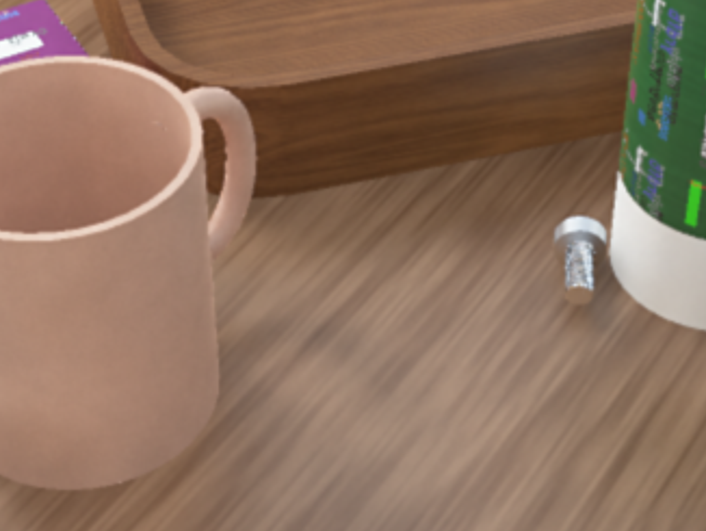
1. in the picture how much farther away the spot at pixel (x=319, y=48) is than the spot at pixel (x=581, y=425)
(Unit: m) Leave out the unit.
0.155
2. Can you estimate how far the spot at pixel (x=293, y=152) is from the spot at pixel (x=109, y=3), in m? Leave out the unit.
0.111
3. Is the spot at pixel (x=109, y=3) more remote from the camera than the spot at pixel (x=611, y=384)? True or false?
True.
